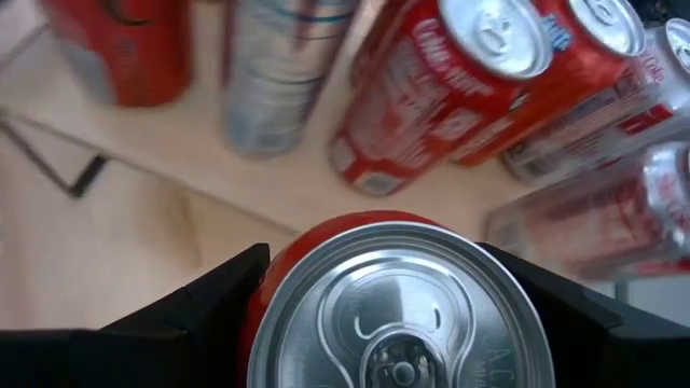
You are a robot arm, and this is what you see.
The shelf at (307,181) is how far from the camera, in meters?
0.224 meters

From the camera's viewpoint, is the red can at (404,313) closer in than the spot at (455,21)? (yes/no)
yes

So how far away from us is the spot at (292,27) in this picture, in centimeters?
13.4 centimeters

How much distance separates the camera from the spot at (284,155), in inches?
8.8 inches

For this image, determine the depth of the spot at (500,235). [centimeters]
25.4 centimeters

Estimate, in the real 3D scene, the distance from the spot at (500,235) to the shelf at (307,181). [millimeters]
146 millimeters

